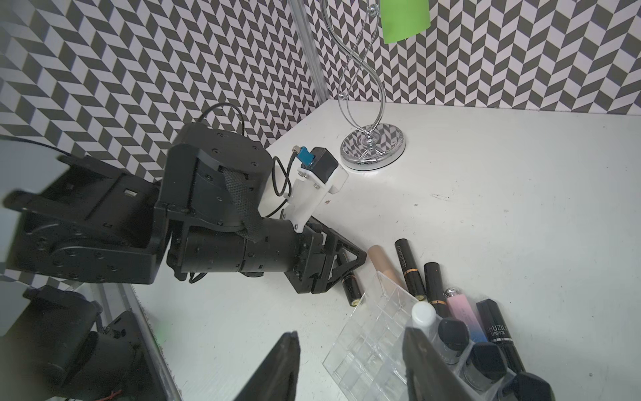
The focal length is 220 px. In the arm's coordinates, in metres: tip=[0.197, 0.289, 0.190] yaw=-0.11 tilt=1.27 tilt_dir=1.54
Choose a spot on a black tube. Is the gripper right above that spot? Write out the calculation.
Black tube: pixel (406, 258)
Going straight down, the gripper lands: below the picture
Gap right in the picture ≈ 0.049 m
Gap up in the picture ≈ 0.141 m
Picture right, in the arm's axes = (cos(yaw), sin(yaw)) = (cos(-0.11), sin(-0.11)) = (0.994, -0.110)
Picture up, in the arm's axes = (-sin(yaw), cos(yaw)) = (0.110, 0.994)
Move = gap right × picture right + gap up × picture up = 0.049 × (0.994, -0.110) + 0.141 × (0.110, 0.994) = (0.064, 0.135) m
New position = tip + move = (0.197, 0.289) + (0.064, 0.135) = (0.261, 0.424) m
Length of the move = √(0.064² + 0.135²) = 0.149 m
Lined up (within 0.02 m)? 0.149 ≥ 0.02, so no
